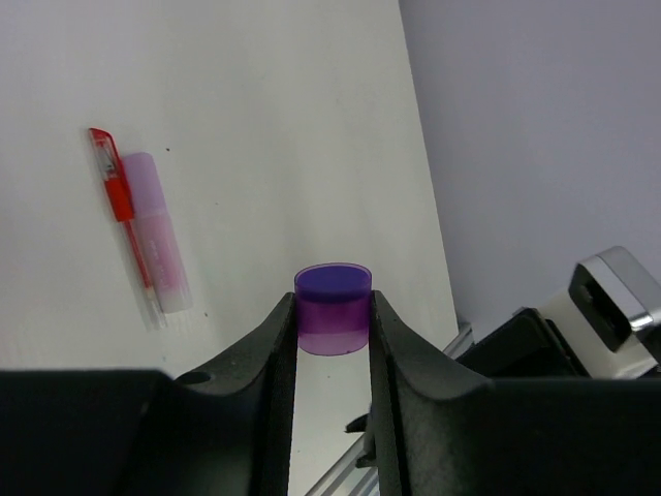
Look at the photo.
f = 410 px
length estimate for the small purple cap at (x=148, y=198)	4.5 cm.
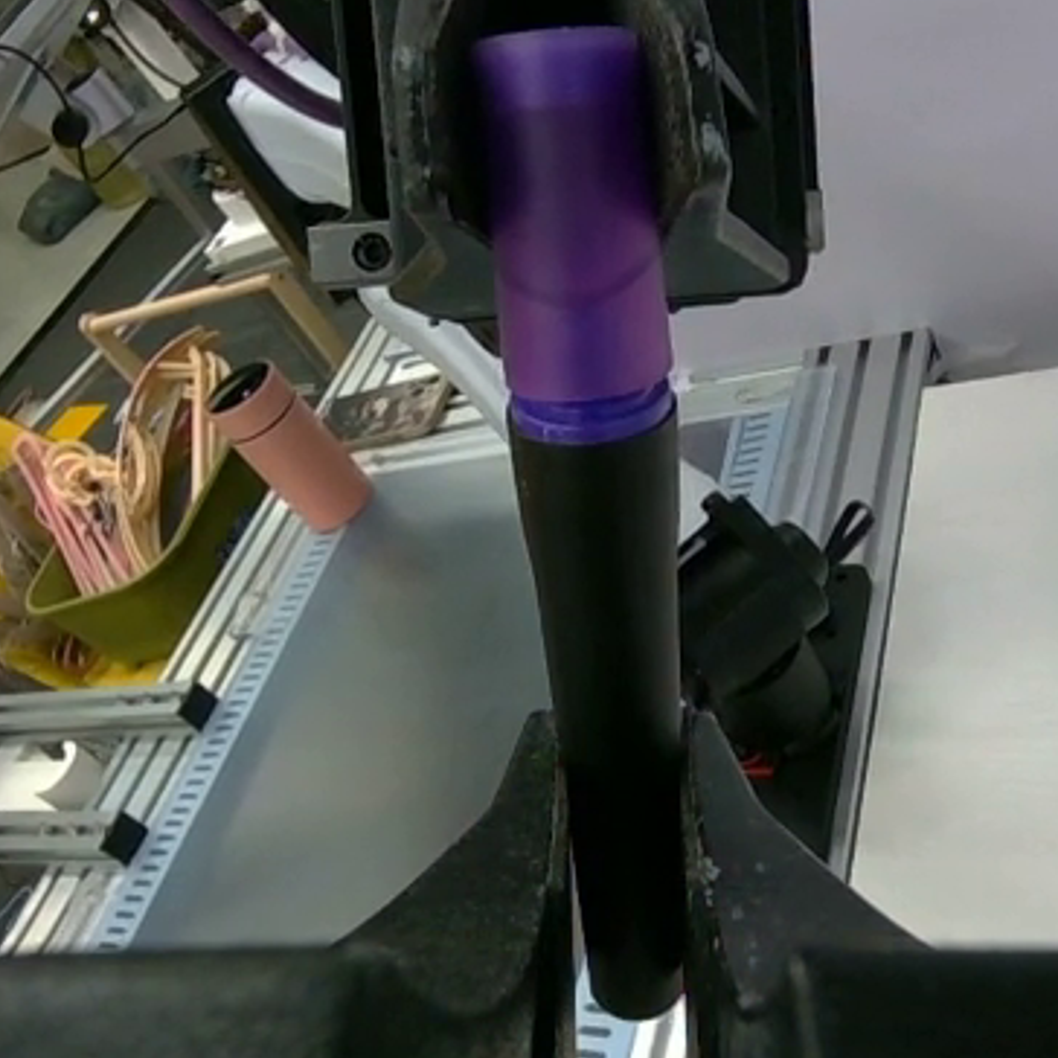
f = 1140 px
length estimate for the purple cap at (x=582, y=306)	3.3 cm.
